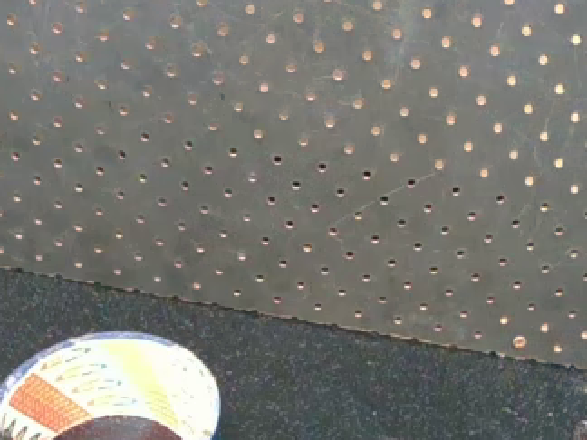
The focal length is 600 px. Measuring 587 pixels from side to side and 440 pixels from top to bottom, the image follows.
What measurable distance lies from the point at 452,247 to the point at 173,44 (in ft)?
0.633

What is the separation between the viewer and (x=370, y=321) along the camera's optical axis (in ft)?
1.228

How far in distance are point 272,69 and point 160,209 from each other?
0.357 feet

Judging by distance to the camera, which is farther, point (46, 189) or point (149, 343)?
point (46, 189)

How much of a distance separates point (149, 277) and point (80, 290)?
4.5cm

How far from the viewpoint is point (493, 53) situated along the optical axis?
303mm

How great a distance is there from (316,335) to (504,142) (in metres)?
0.159

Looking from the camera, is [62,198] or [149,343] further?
[62,198]

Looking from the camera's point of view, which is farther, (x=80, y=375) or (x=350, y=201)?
(x=350, y=201)

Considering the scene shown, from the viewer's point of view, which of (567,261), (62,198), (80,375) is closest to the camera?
(80,375)

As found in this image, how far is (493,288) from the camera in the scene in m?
0.355

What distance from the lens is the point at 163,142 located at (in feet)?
1.124

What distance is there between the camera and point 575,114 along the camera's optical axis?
1.017 feet

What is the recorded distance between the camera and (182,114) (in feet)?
1.099

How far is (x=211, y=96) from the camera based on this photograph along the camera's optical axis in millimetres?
329

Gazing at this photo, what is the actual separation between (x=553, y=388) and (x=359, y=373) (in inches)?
4.73

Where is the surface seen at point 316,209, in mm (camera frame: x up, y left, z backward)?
(6, -13, -348)

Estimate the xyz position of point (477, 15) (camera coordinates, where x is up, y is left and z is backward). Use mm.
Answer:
(100, -91, -297)

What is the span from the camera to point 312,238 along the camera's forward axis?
356 mm

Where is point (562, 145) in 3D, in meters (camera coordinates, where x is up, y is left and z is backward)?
(0.039, -0.143, -0.317)

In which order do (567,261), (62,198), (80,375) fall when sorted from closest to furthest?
1. (80,375)
2. (567,261)
3. (62,198)

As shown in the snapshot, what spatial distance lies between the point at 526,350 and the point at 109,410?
251 millimetres

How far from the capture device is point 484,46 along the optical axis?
302 mm
